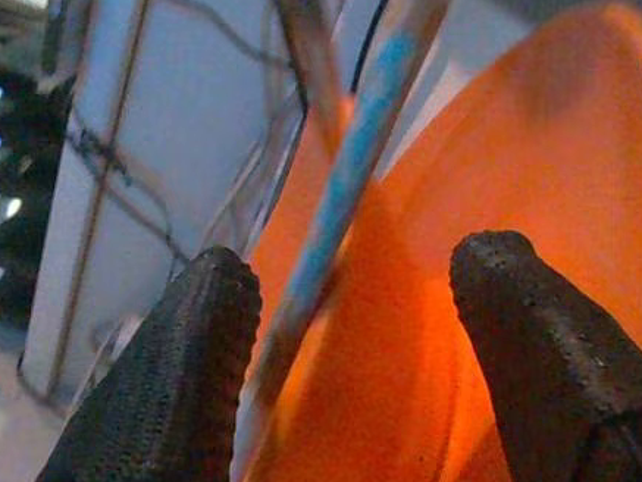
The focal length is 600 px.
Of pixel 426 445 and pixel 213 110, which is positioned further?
pixel 213 110

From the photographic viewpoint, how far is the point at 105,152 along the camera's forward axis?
0.539 m

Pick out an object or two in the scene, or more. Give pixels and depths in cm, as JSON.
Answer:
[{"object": "blue-handled utensil", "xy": [372, 134], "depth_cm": 10.3}]

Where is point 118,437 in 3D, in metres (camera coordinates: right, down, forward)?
(-0.022, 0.021, 0.063)

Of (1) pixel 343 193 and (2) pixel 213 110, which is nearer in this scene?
(1) pixel 343 193

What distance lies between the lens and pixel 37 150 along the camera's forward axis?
60.8cm

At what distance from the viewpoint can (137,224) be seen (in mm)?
595

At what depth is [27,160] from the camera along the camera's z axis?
638 millimetres

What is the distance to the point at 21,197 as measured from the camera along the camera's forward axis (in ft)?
2.154

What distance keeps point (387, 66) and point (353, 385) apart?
0.065m

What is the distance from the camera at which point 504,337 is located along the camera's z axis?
0.283 feet

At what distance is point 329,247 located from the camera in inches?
4.31

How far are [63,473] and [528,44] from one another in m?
0.175

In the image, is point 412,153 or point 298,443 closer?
point 298,443

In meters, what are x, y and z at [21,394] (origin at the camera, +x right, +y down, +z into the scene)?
(-0.375, 0.192, 0.734)

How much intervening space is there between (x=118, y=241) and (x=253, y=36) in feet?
0.846

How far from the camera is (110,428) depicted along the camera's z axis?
64 millimetres
